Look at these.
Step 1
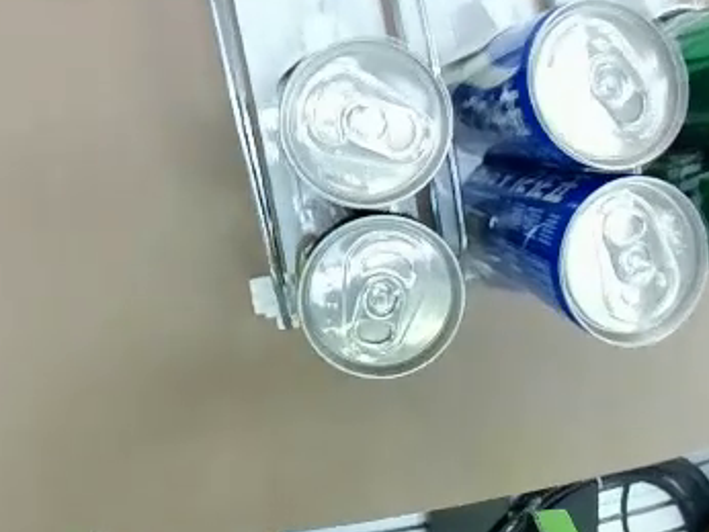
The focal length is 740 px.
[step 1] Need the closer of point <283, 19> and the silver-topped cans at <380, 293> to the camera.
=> The silver-topped cans at <380, 293>
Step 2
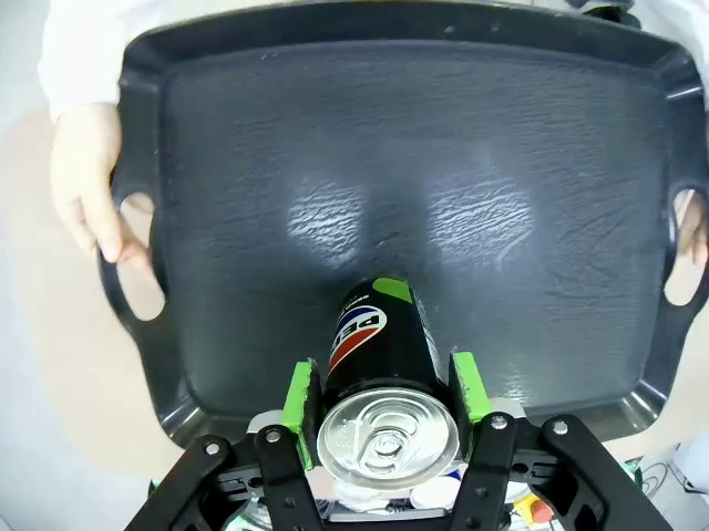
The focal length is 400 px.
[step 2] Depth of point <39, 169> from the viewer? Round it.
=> Approximately 41 centimetres
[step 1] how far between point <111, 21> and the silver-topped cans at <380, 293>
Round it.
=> Approximately 20 centimetres
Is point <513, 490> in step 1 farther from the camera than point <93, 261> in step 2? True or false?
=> False
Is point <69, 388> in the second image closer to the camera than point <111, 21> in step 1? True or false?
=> False
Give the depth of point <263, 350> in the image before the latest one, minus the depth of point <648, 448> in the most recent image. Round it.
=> -13 centimetres
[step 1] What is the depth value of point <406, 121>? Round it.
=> Approximately 22 centimetres
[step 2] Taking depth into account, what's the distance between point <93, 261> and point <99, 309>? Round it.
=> Approximately 7 centimetres
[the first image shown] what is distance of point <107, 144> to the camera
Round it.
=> Approximately 34 centimetres
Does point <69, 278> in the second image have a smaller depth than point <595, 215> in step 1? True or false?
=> False
